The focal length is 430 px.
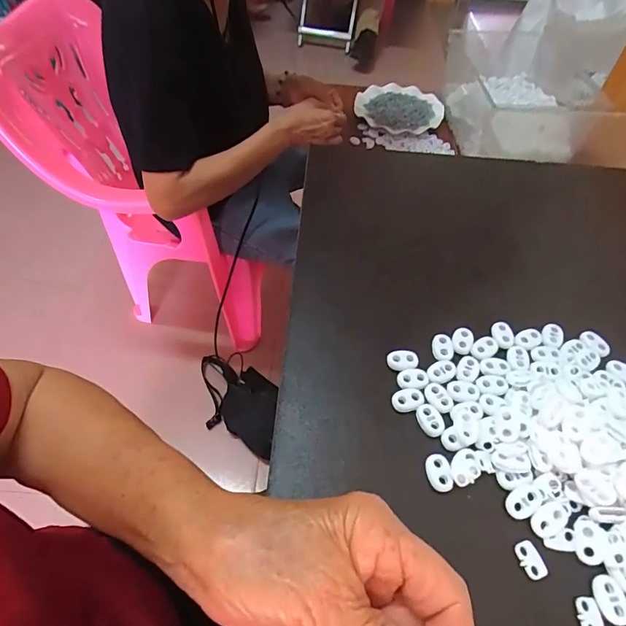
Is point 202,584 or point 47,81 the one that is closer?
point 202,584

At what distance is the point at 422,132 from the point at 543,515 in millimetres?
814

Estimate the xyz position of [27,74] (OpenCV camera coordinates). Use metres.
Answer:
(-0.580, -0.486, 0.875)

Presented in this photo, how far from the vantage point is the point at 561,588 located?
0.237 meters

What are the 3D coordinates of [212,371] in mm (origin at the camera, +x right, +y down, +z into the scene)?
(-264, 152, 1132)

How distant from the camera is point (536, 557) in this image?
24.5 centimetres

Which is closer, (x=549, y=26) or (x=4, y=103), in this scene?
(x=4, y=103)

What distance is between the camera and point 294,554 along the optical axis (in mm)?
167

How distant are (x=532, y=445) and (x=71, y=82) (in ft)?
3.753

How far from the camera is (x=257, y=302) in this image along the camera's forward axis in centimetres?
114.3

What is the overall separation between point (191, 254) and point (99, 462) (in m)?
0.800

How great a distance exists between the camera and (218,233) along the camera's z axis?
36.62 inches

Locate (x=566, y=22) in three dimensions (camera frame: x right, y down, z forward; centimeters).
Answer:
(68.6, -78.5, 116.4)

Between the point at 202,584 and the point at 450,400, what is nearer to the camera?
the point at 202,584

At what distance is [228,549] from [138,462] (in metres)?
0.082

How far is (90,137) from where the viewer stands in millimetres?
1007

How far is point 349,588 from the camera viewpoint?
163mm

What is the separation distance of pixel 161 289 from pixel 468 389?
1215mm

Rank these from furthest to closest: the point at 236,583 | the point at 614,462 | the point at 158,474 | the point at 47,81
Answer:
the point at 47,81
the point at 614,462
the point at 158,474
the point at 236,583

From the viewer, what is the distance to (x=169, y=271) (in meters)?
1.328

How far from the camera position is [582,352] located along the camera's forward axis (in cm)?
32.4

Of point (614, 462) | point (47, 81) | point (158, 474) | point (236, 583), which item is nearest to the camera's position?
point (236, 583)

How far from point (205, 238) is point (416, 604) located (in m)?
0.875
